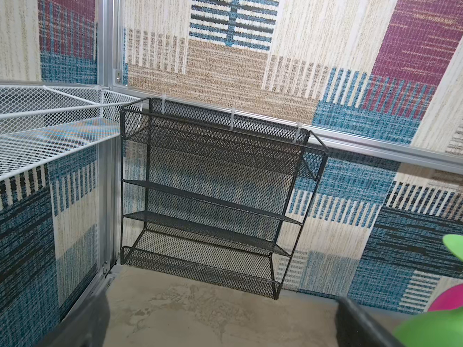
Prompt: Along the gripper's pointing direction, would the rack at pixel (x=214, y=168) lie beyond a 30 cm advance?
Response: yes

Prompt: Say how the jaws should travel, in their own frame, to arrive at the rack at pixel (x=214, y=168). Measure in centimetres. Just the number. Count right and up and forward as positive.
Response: [-0.9, -14.0, 42.7]

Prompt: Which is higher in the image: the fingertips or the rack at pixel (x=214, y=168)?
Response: the rack at pixel (x=214, y=168)

